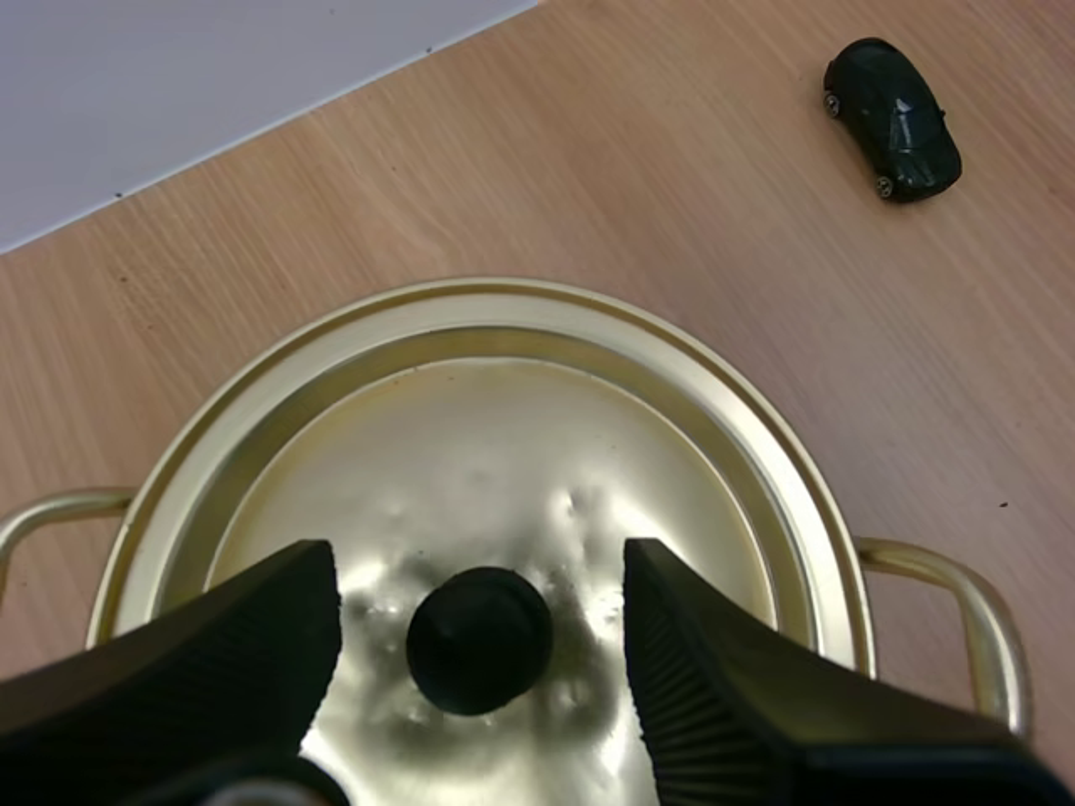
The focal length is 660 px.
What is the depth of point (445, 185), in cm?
25.8
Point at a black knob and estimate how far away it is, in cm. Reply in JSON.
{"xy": [479, 637], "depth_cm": 11.5}
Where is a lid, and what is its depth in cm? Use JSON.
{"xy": [504, 418], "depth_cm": 16.1}
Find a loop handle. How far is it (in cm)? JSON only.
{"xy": [966, 605], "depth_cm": 12.8}
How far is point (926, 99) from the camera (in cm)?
24.3
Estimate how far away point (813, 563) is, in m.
0.147
